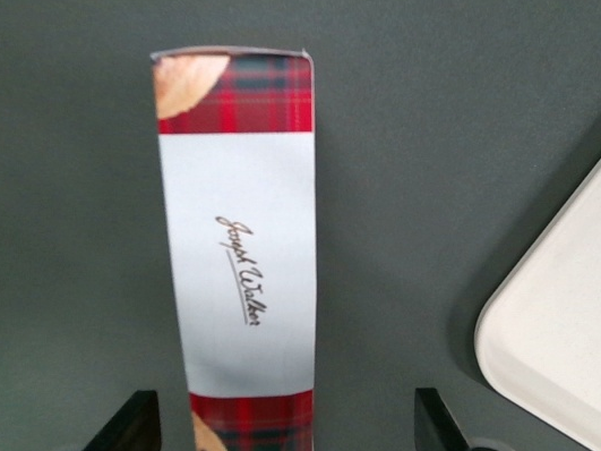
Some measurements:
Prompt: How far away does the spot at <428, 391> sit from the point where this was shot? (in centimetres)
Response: 13.5

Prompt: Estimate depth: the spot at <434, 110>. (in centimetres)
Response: 18.8

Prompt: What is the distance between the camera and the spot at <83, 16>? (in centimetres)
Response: 18.4

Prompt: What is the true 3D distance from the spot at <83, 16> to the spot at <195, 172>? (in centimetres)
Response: 11.9

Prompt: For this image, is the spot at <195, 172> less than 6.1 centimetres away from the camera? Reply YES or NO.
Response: NO

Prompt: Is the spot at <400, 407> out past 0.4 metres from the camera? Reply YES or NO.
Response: NO

